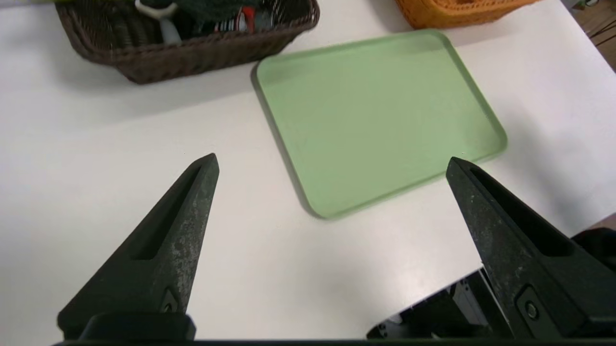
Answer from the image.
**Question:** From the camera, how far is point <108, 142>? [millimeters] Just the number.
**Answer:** 397

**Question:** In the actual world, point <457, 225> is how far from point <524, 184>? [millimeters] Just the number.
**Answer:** 163

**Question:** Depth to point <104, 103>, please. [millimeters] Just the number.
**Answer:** 415

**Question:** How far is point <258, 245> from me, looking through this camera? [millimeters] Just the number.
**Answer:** 392

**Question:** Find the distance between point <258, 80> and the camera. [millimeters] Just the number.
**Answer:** 468

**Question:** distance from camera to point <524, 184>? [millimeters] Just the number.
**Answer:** 518

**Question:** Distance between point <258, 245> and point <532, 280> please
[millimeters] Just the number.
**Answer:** 342

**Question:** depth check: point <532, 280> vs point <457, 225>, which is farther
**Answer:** point <457, 225>

